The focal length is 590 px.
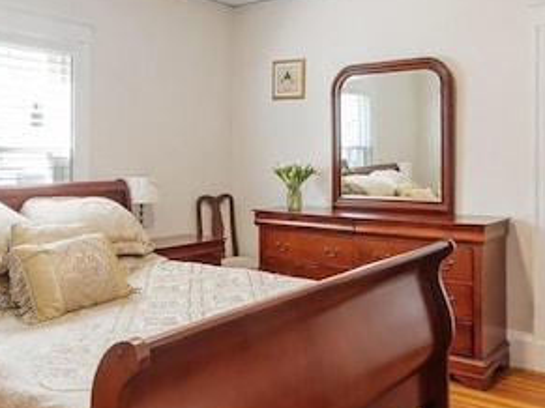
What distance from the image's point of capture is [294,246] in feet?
13.2

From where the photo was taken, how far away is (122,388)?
1344 millimetres

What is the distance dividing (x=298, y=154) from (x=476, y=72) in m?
1.51

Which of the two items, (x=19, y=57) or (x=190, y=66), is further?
(x=190, y=66)

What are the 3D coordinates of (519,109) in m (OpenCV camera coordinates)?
(1.50, -0.57, 3.38)

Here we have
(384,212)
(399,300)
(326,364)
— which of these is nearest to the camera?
(326,364)

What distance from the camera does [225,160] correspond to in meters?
4.85

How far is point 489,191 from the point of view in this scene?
11.7 ft

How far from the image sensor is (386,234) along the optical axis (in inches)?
141

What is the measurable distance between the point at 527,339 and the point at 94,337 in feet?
8.32

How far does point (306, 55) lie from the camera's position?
14.3ft

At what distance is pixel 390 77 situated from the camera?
3898mm

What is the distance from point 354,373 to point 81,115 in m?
2.55

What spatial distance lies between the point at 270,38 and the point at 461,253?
233cm

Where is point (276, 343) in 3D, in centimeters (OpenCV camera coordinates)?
(2, 41, 183)

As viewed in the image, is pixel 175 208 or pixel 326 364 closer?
pixel 326 364

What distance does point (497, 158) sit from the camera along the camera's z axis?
11.5 ft

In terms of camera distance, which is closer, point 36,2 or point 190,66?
point 36,2

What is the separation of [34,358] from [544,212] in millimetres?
2743

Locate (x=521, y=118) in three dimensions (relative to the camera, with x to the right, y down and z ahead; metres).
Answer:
(1.51, -0.51, 3.38)

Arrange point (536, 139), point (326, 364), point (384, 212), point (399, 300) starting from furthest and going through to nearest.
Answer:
point (384, 212)
point (536, 139)
point (399, 300)
point (326, 364)

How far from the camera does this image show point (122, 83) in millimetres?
4040

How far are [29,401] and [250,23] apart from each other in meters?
3.66
